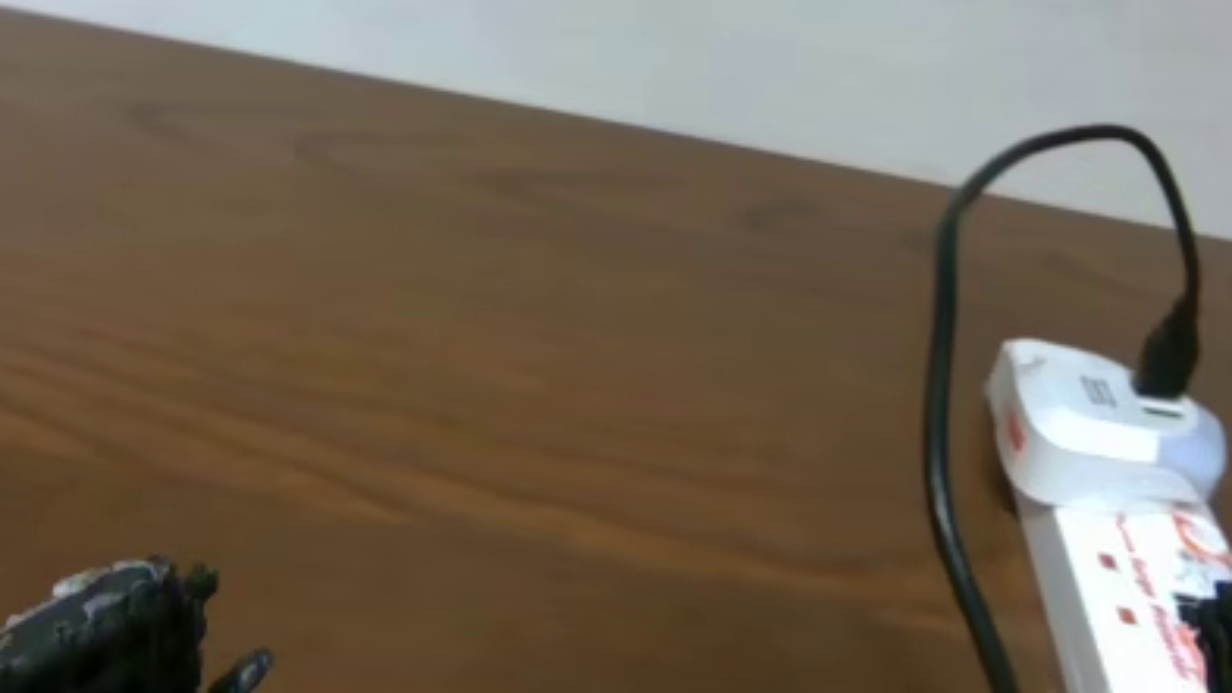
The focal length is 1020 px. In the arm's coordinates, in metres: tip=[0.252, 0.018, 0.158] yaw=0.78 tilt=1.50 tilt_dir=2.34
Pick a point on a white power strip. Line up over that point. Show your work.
White power strip: pixel (1117, 459)
Where the gripper would land: below the picture
Error right in the picture ≈ 0.158 m
Error up in the picture ≈ 0.198 m
Picture right, in the arm's axes = (cos(yaw), sin(yaw)) = (cos(0.78), sin(0.78)) = (0.711, 0.703)
Picture up, in the arm's axes = (-sin(yaw), cos(yaw)) = (-0.703, 0.711)
Move = error right * picture right + error up * picture up = 0.158 * (0.711, 0.703) + 0.198 * (-0.703, 0.711) = (-0.027, 0.252) m
Goal = tip + move = (0.252, 0.018) + (-0.027, 0.252) = (0.225, 0.270) m
Length of the move = sqrt((-0.027)^2 + 0.252^2) = 0.253 m
Lined up already (within 0.02 m)? 0.253 >= 0.02, so no
